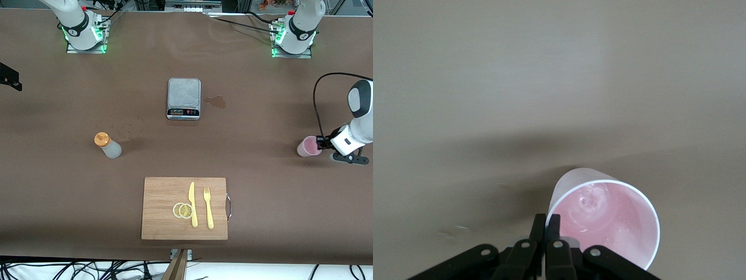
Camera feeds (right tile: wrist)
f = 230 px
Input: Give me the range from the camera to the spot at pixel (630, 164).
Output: ~276 millimeters.
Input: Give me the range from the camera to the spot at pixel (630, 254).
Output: ~176 millimeters.
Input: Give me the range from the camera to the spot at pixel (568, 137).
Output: ~261 millimeters.
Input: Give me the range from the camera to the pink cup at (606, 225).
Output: ~216 millimeters.
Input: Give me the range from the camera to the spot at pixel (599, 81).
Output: ~256 millimeters.
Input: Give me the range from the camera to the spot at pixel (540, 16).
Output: ~237 millimeters.
